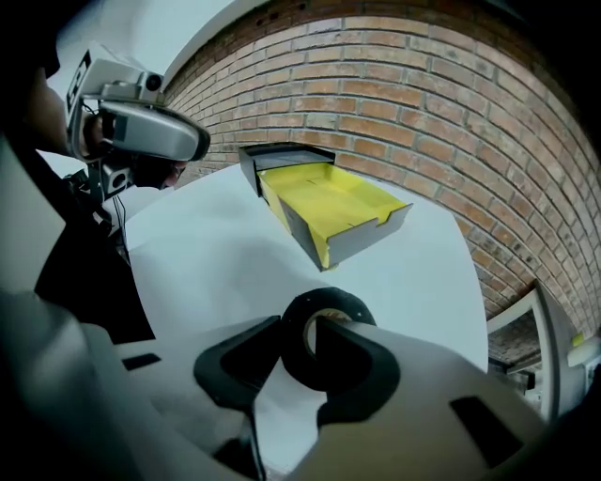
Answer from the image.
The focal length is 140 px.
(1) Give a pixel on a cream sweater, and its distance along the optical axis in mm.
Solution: Not in this picture.
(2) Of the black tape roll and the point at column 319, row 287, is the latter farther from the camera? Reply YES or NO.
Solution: YES.
